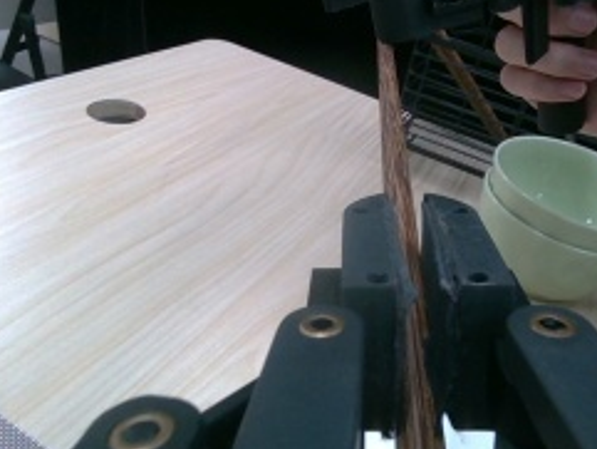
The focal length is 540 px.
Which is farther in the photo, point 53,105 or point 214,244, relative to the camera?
point 53,105

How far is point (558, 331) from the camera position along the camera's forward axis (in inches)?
2.67

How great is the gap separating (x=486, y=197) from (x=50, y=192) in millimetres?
303

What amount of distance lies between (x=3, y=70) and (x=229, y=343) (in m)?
0.96

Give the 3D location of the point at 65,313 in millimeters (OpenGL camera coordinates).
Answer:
(-124, -48, -305)

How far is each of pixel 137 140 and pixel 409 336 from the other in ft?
1.37

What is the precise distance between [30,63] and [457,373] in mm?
1179

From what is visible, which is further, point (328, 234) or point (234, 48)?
point (234, 48)

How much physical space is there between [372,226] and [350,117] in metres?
0.50

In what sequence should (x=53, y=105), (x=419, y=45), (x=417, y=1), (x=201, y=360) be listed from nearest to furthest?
(x=417, y=1), (x=201, y=360), (x=419, y=45), (x=53, y=105)

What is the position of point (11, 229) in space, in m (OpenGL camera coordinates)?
(-0.177, -0.003, -0.352)

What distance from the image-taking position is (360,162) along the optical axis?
500 mm

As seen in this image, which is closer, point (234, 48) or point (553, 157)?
point (553, 157)

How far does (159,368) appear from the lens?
0.29m

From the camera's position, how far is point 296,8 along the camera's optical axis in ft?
4.36

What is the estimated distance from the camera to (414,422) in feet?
0.26

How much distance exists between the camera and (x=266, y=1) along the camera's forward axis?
136.7 cm

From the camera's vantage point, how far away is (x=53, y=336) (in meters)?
0.29

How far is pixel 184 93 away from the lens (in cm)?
55.4

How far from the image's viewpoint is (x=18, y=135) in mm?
440

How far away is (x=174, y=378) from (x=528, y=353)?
24.4cm

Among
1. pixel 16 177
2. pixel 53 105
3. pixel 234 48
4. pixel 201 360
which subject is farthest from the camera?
pixel 234 48

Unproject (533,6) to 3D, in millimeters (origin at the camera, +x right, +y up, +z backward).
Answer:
(90, 84, -194)
